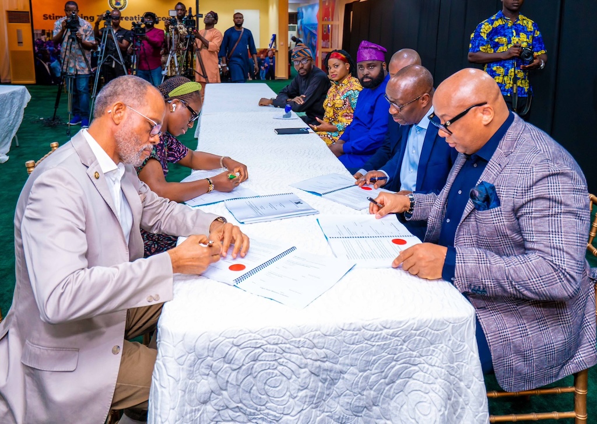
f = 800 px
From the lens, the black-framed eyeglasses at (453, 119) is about 2.2 m away.
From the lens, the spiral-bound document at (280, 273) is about 2.0 m away.
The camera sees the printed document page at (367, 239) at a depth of 2.2 m.
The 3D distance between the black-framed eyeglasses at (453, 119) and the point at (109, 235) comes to 1.0 m.
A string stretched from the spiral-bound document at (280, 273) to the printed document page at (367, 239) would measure 0.3 m.
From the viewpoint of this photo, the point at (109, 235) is 2.0 m away.
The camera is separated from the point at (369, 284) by 2.0 m.
